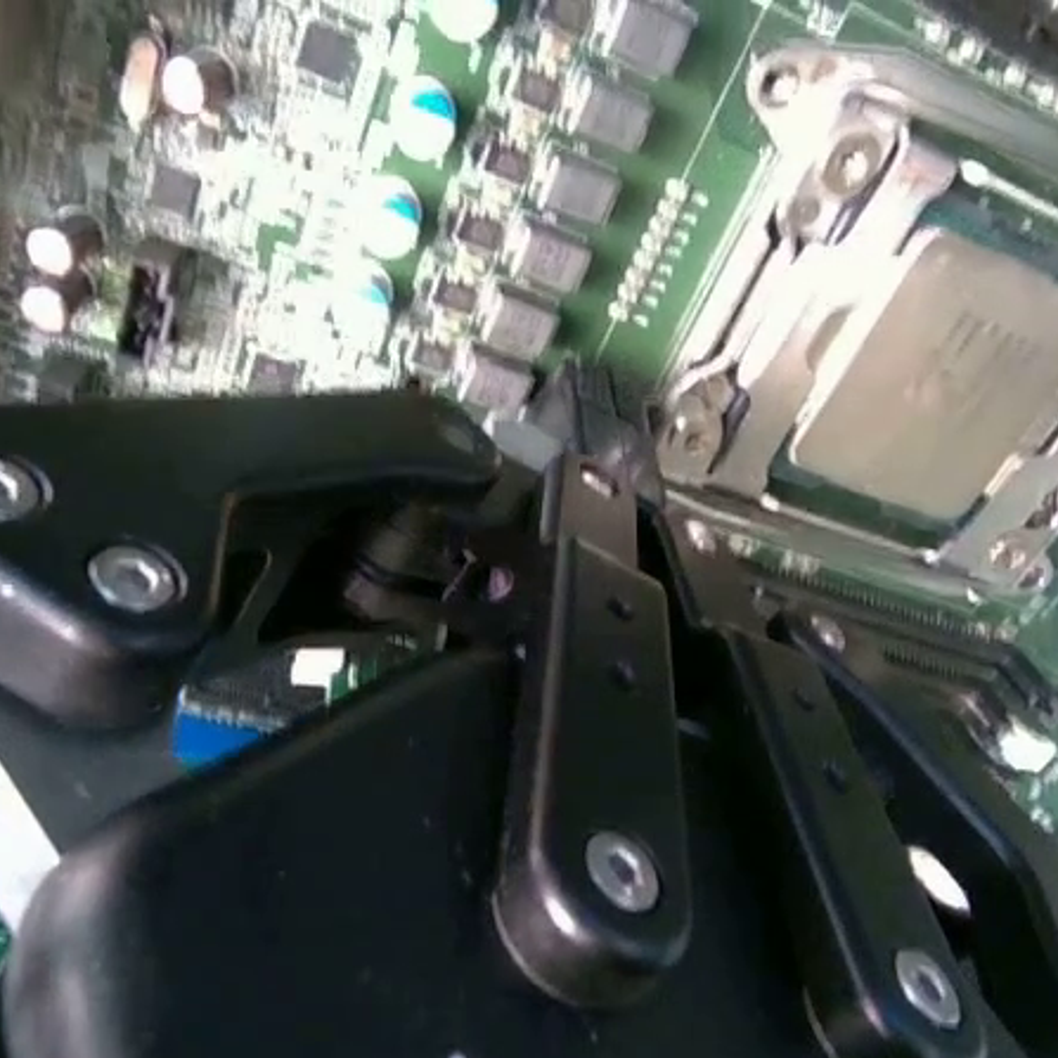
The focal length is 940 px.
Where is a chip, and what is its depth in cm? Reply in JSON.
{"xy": [578, 188], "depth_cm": 13.1}
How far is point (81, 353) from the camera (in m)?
0.144
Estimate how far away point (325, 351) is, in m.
0.148
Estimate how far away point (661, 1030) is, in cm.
6.6
